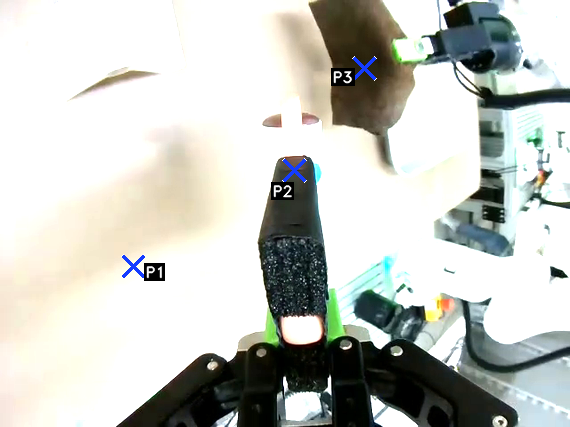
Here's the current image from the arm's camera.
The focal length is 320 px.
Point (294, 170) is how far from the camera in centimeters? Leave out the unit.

13.7

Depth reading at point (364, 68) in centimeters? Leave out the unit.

31.1

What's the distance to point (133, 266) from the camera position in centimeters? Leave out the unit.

32.2

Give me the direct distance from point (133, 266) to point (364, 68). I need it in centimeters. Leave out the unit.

33.2

